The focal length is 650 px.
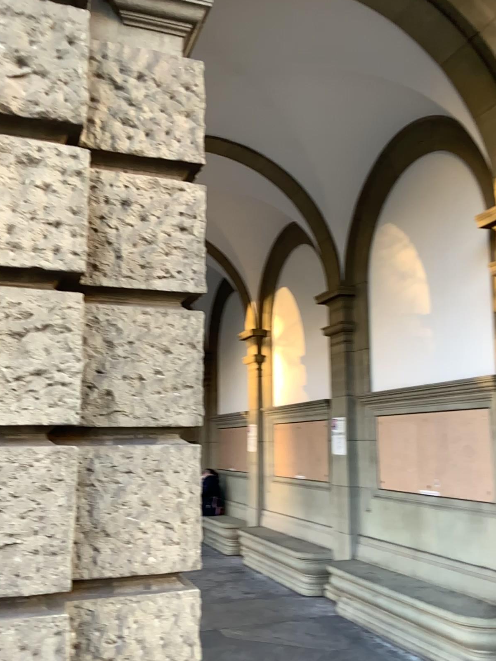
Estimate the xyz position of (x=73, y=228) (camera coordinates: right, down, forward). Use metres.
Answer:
(-0.59, -0.34, 2.23)

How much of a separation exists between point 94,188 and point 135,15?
31.5 inches

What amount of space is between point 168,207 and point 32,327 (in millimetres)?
716

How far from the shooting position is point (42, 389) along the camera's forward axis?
2101 millimetres

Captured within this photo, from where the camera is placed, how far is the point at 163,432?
2.36 meters

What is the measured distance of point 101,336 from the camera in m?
2.34

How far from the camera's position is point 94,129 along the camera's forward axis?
239cm

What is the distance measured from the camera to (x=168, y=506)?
7.62 feet

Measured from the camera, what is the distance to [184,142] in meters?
2.54

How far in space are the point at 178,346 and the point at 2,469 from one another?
2.46 ft

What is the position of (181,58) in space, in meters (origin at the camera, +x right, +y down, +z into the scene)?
(-0.27, -1.09, 2.65)

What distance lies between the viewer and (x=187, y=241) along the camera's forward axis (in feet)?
8.20

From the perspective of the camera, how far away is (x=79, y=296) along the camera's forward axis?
2.31m

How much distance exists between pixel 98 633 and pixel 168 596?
0.26m

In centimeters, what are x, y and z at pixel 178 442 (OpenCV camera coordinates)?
(-25, 40, 237)

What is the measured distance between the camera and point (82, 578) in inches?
86.9

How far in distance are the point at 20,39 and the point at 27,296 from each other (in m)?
0.88
